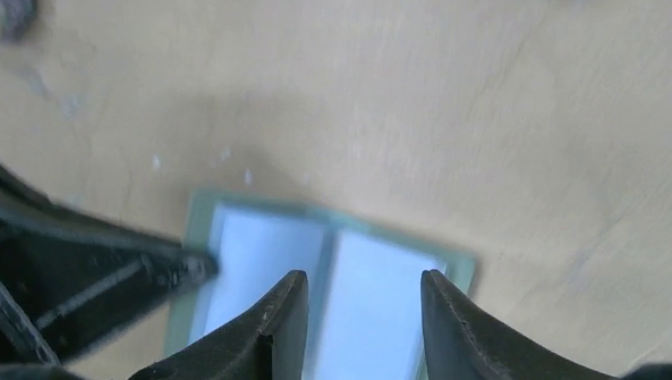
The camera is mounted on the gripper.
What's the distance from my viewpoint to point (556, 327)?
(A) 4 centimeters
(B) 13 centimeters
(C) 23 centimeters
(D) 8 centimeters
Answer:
C
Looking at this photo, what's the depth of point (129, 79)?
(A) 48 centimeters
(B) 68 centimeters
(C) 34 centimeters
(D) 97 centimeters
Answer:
C
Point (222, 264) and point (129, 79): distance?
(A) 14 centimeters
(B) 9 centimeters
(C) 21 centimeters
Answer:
A
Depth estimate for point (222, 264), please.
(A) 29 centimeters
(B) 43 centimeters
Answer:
A
